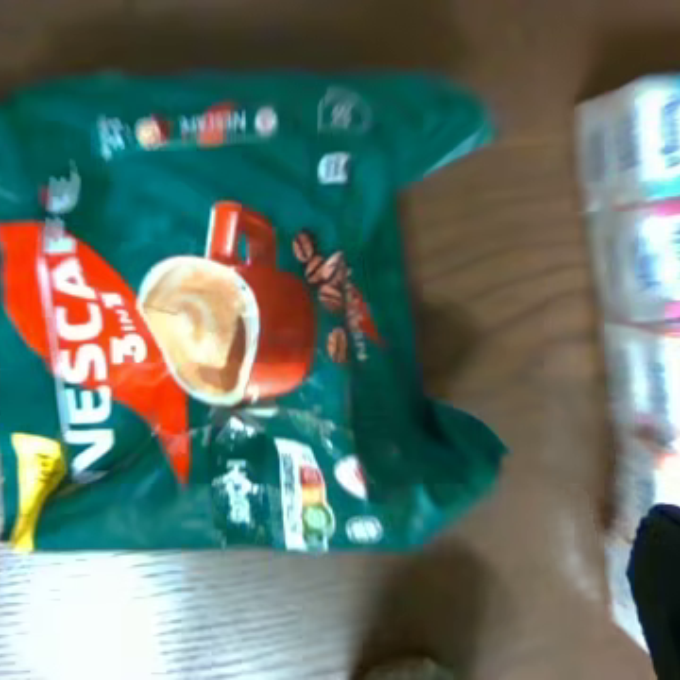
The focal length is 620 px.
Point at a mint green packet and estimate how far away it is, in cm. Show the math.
Pixel: (220, 422)
Edge pixels: (210, 73), (222, 547)
Apparent size = √((222 − 210)² + (547 − 73)²) = 474 px
Real size ≈ 17.7 cm
Depth = focal length × real size ÷ apparent size = 620 × 17.7 ÷ 474 = 23.2 cm
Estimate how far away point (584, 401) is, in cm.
31.9
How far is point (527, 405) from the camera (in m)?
0.32
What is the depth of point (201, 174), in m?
0.21
